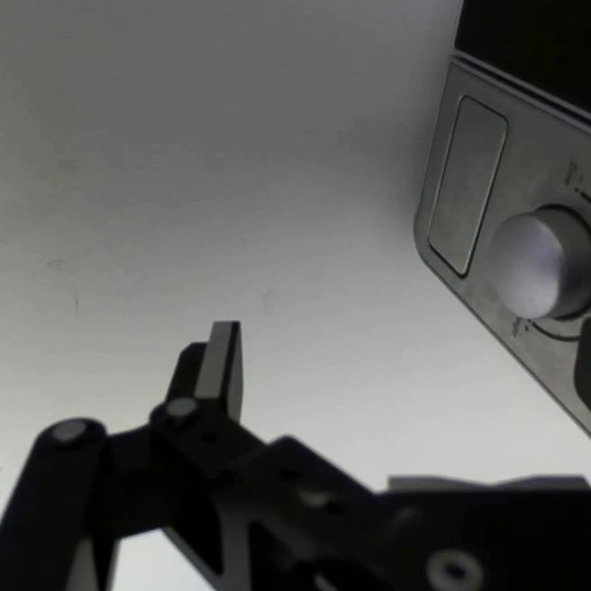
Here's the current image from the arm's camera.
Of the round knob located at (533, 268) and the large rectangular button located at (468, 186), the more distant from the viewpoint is the large rectangular button.
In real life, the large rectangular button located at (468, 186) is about 5.8 cm long.
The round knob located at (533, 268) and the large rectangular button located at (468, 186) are 5.1 cm apart.
